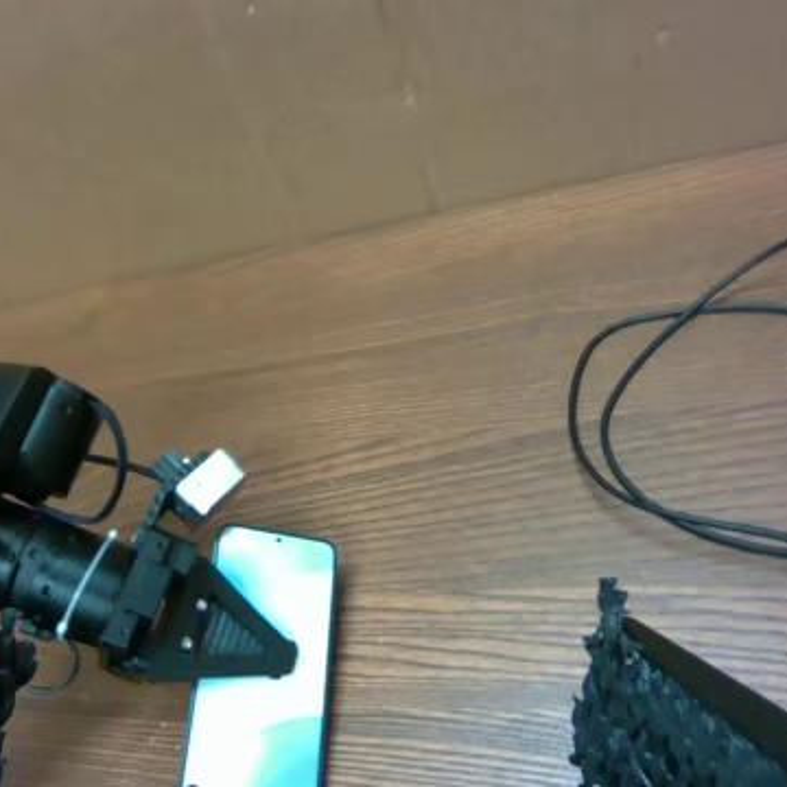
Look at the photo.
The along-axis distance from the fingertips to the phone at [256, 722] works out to 20.7 centimeters.
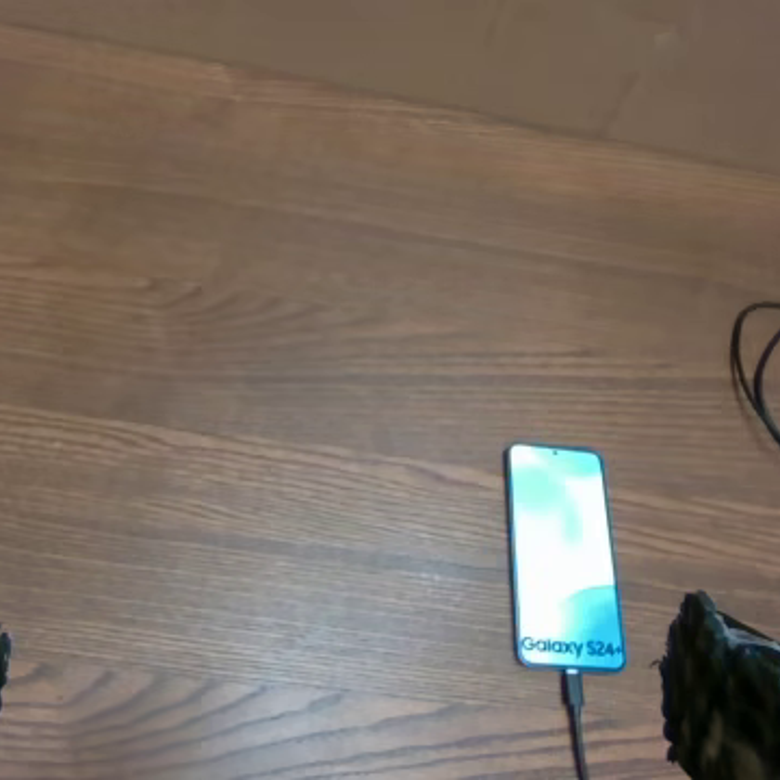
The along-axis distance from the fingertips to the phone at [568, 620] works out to 28.8 centimeters.
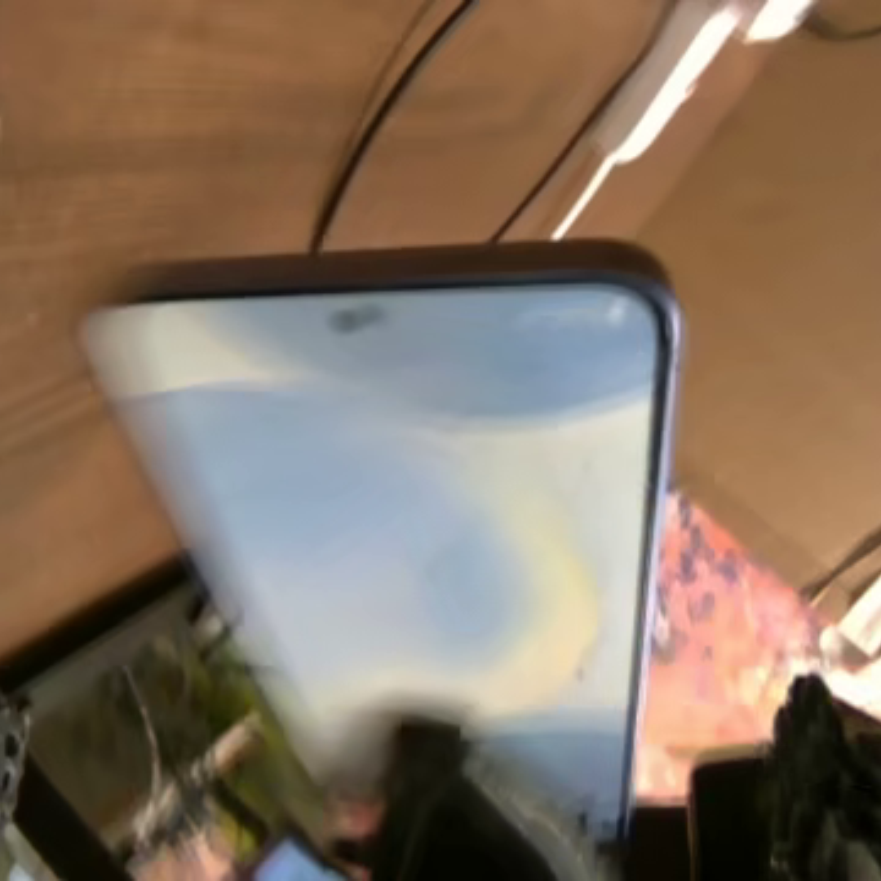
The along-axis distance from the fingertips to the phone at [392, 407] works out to 3.4 centimeters.
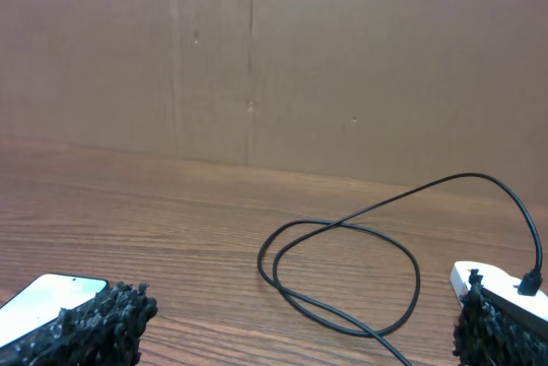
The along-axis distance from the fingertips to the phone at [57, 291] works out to 17.0 centimeters.
